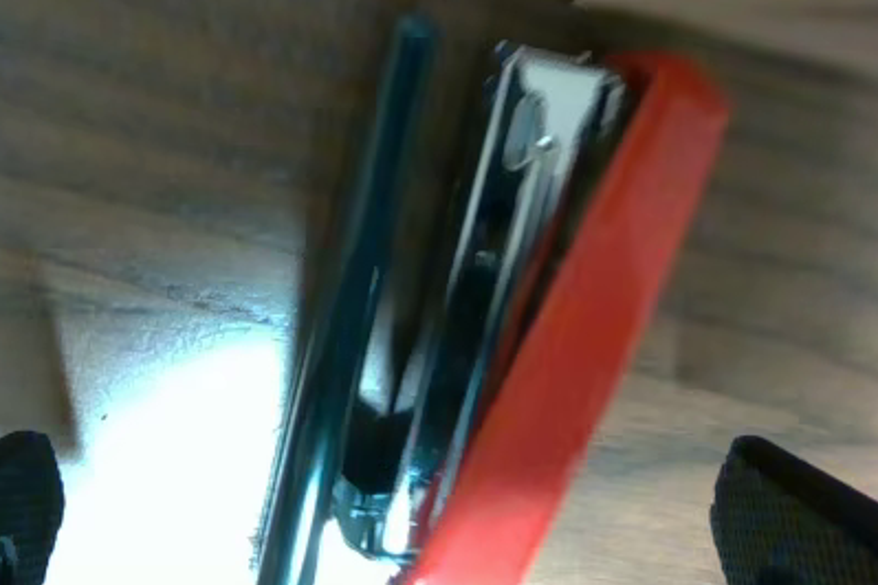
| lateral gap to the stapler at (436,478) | Right: 0.3 inches. |
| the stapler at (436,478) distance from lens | 3.5 inches. |
